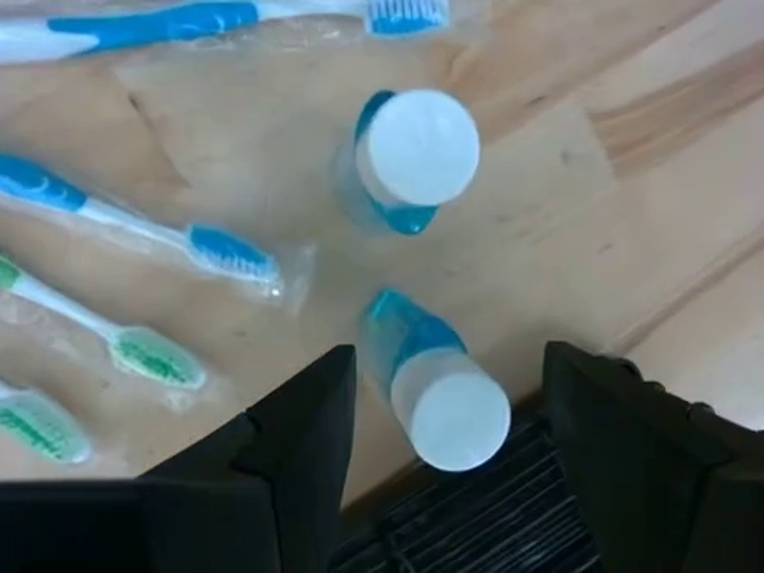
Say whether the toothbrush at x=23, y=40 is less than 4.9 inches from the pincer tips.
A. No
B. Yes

A

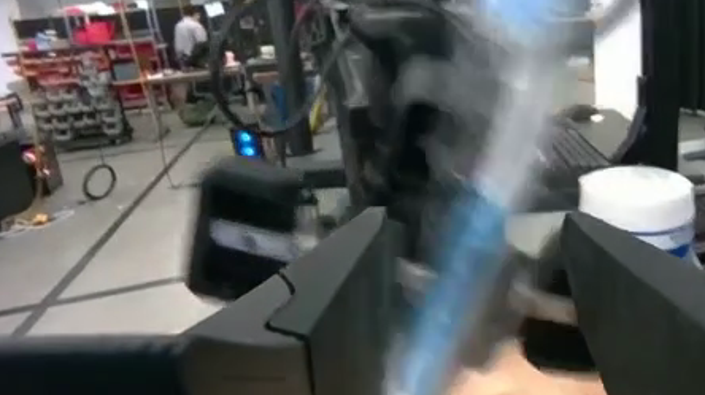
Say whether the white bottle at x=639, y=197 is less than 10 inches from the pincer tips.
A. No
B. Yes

A

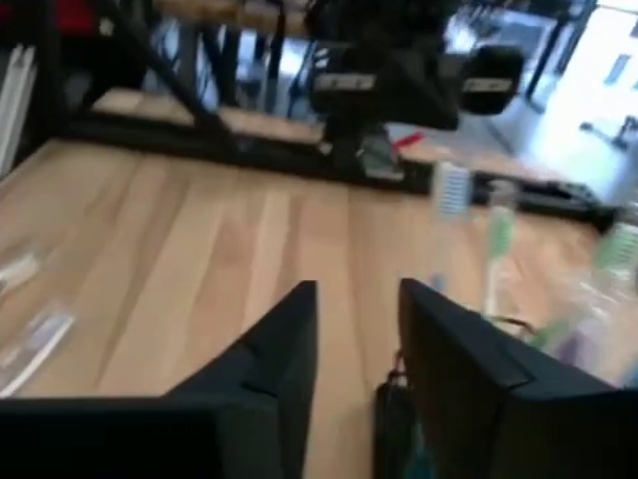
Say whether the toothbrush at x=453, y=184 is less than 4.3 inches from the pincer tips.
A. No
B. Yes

A

